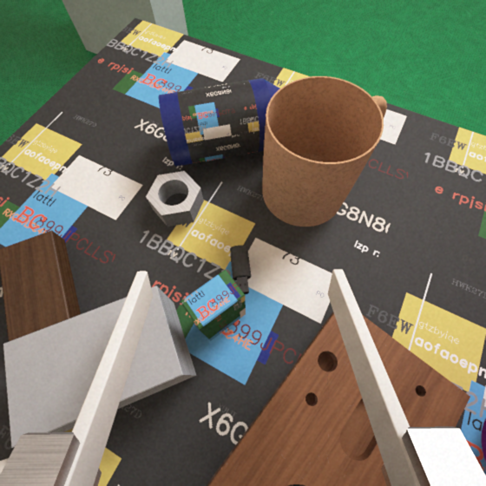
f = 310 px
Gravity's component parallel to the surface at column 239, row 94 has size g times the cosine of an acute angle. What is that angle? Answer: About 85°.
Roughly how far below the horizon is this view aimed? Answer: About 66°.
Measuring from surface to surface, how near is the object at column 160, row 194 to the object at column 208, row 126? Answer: About 8 millimetres.
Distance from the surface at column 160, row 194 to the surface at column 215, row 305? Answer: About 123 millimetres.
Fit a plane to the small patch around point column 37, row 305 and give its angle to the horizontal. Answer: About 0°.
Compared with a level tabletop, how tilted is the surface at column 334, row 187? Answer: About 89°.
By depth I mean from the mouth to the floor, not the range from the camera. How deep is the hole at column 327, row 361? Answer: About 10 millimetres.
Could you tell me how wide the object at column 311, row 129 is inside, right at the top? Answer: About 71 millimetres.
